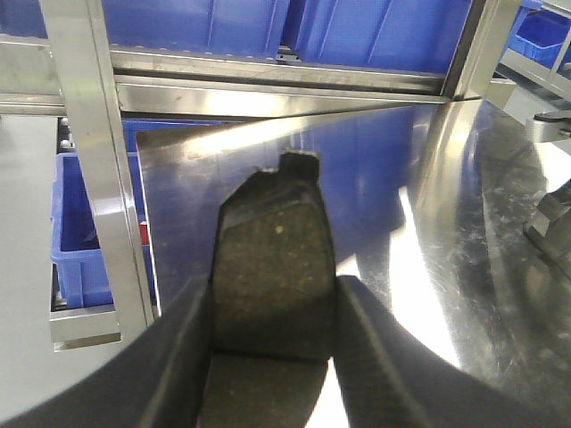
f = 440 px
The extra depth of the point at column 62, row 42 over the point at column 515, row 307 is 8.9 cm.
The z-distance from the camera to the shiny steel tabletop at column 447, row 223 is 50.8 cm.
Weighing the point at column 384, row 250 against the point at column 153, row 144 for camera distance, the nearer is the point at column 384, row 250.
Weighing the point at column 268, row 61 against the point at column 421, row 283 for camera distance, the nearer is the point at column 421, row 283.
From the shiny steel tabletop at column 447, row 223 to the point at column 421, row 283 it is 11.2 cm.
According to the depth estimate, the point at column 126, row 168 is 62.9 cm from the camera.
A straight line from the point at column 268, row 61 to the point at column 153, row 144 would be 22.4 cm long.
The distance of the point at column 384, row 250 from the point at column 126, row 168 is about 37.9 cm.
